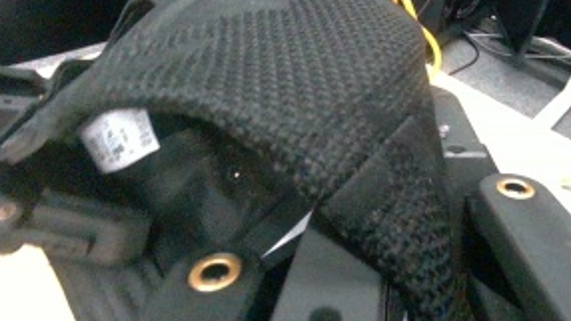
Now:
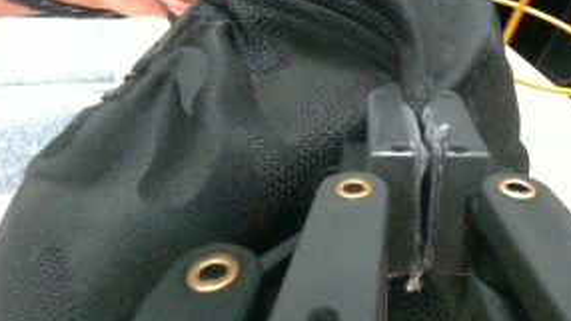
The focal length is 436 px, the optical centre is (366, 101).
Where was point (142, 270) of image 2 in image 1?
out of view
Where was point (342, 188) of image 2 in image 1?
out of view
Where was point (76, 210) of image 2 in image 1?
out of view
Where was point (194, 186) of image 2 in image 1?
out of view
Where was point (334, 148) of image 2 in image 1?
out of view
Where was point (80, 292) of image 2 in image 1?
out of view
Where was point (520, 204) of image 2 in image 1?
on the gripper
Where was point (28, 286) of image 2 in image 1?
out of view
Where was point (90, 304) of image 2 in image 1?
out of view
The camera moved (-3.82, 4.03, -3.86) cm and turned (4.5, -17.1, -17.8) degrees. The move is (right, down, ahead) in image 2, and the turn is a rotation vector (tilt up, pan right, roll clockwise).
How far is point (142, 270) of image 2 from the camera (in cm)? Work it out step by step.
Same point in image 1: out of view, so can't triangulate
Depth ≈ 8.7 cm
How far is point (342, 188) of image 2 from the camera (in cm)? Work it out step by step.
Same point in image 1: out of view, so can't triangulate
Depth ≈ 7.4 cm
